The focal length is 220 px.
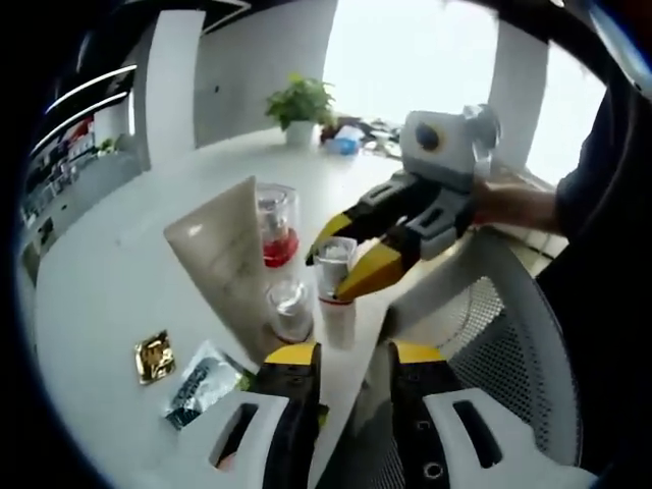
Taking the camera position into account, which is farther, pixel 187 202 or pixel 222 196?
pixel 187 202

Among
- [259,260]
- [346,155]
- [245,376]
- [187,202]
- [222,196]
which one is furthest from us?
[346,155]

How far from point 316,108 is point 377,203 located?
2.848 ft

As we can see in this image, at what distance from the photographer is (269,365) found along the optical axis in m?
0.079

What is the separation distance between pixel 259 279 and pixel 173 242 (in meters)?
0.066

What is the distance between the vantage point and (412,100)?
1.699 m

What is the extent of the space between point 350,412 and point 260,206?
20.3 cm

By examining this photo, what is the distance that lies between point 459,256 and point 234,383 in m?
0.273

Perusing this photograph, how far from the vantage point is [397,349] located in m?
0.098

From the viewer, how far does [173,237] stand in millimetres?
68

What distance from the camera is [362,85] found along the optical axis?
1743 millimetres

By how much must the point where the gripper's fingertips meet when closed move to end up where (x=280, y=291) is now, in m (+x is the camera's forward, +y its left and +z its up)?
(0.010, 0.040, 0.024)

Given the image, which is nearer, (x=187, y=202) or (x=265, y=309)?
(x=265, y=309)

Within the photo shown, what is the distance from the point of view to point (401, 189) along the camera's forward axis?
181mm

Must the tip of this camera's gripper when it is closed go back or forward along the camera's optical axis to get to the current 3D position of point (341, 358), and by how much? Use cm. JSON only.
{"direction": "forward", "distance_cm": 9.2}

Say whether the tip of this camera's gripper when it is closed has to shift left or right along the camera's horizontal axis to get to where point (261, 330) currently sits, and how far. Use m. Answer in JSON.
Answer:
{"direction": "left", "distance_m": 0.059}

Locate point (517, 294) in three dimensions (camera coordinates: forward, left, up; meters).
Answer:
(0.134, -0.140, -0.036)

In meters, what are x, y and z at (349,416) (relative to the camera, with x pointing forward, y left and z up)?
(0.169, -0.004, -0.165)

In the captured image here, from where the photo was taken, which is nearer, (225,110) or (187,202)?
(187,202)

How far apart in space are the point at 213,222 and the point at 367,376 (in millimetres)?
210

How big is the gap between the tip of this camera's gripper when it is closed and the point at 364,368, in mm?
117

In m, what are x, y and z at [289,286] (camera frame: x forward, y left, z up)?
(0.138, 0.037, -0.024)

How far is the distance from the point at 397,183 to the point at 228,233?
149 millimetres

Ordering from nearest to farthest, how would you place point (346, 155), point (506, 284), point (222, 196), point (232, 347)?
point (222, 196)
point (506, 284)
point (232, 347)
point (346, 155)

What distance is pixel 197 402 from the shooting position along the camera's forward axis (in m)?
0.140

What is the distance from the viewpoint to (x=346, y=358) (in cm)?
21.7

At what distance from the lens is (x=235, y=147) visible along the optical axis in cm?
89.6
